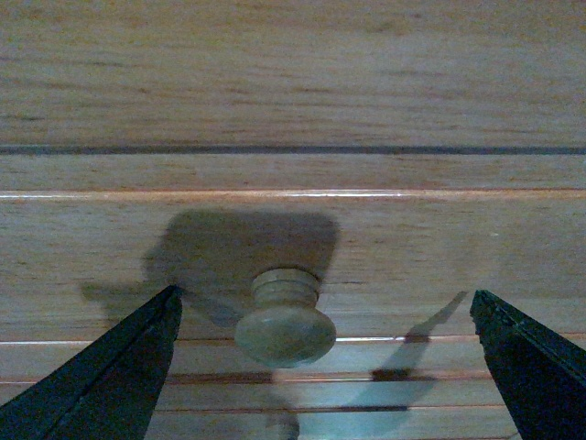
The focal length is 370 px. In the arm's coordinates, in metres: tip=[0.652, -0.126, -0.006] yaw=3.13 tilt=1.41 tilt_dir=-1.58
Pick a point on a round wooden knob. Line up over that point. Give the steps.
Round wooden knob: at (286, 324)
Where the gripper would land: (324, 302)
Offset right in the image ~ -0.011 m
Offset up in the image ~ -0.016 m
Image right, in the arm's axes = (cos(yaw), sin(yaw)) = (cos(3.13), sin(3.13)) = (-1.000, 0.012)
Image up, in the arm's axes = (-sin(yaw), cos(yaw)) = (-0.012, -1.000)
Move = offset right * image right + offset up * image up = -0.011 * (-1.000, 0.012) + (-0.016) * (-0.012, -1.000) = (0.011, 0.016) m
New position = tip + move = (0.652, -0.126) + (0.011, 0.016) = (0.663, -0.110) m
Distance to move = sqrt(0.011**2 + 0.016**2) = 0.019 m
Already lined up (within 0.02 m)? 0.019 < 0.02, so yes
